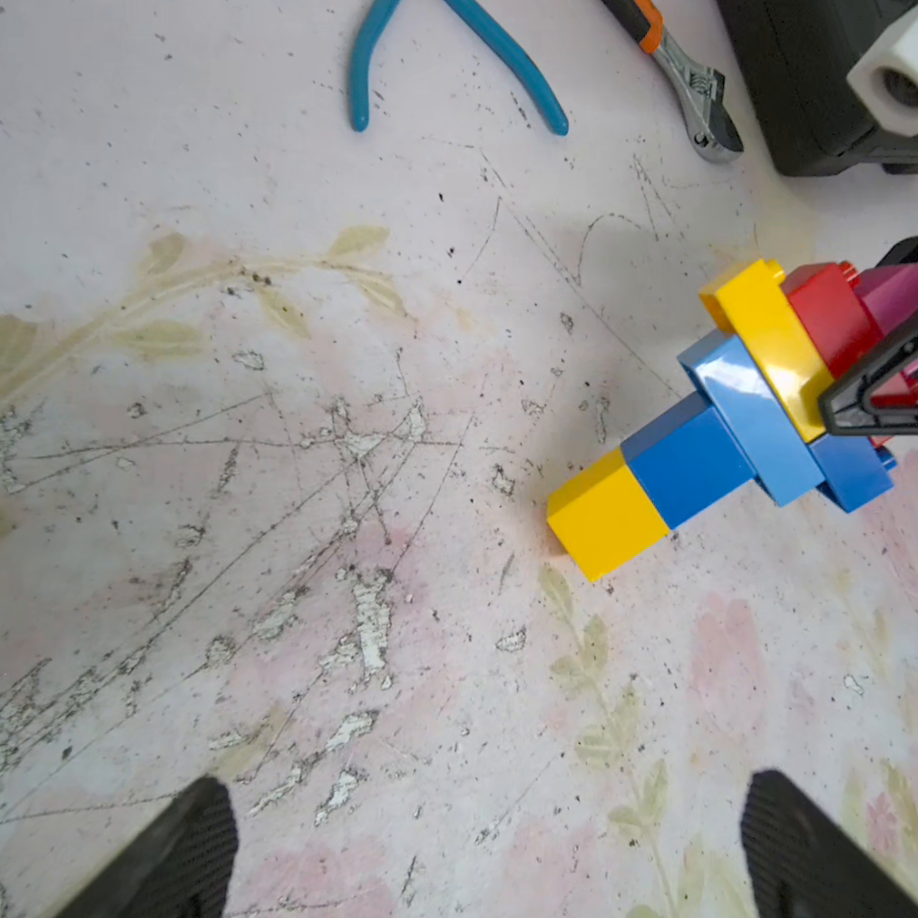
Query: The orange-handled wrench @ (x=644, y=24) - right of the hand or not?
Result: yep
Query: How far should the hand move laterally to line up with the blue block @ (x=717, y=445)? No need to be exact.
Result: 3 inches right
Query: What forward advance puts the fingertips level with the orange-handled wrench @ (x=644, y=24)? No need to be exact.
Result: 15 inches
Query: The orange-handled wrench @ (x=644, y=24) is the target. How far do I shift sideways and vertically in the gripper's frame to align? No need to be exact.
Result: 4 inches right and 6 inches up
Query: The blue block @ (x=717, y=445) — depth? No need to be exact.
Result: 9 inches
